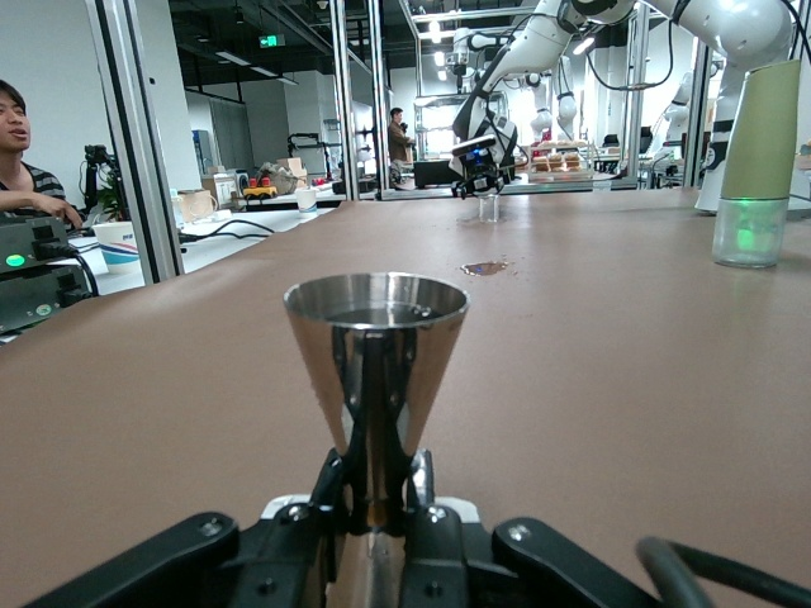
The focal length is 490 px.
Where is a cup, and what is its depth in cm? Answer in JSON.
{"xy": [748, 241], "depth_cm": 60.4}
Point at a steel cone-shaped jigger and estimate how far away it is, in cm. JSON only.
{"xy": [375, 335], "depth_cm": 10.7}
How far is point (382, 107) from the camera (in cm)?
227.9
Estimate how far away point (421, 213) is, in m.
1.390
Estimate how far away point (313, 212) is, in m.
1.539
